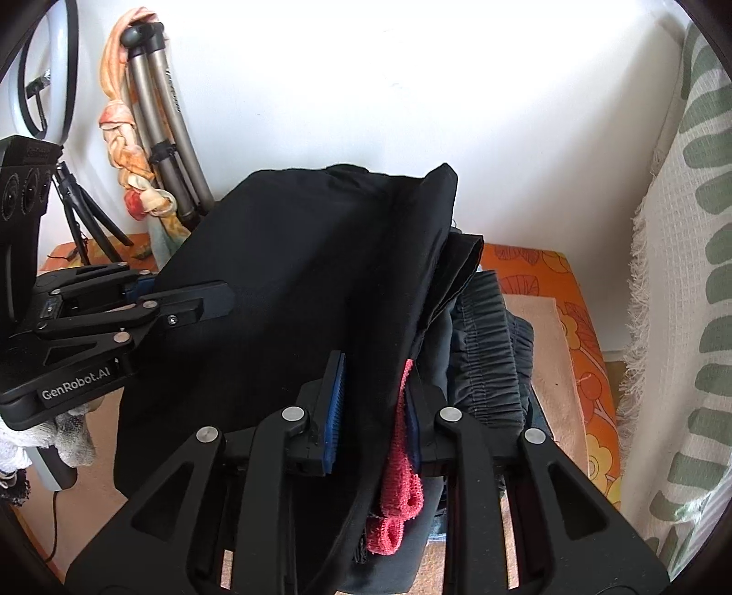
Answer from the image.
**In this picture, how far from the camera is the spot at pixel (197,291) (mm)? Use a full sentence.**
The spot at pixel (197,291) appears at a camera distance of 121 millimetres.

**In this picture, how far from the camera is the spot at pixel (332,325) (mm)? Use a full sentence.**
The spot at pixel (332,325) appears at a camera distance of 134 millimetres.

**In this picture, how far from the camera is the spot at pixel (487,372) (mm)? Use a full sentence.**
The spot at pixel (487,372) appears at a camera distance of 121 millimetres.

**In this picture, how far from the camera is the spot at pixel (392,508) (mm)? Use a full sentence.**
The spot at pixel (392,508) appears at a camera distance of 69 millimetres.

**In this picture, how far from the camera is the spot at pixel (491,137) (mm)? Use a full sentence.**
The spot at pixel (491,137) appears at a camera distance of 232 millimetres.

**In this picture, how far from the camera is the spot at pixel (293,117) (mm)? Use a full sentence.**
The spot at pixel (293,117) appears at a camera distance of 237 millimetres.

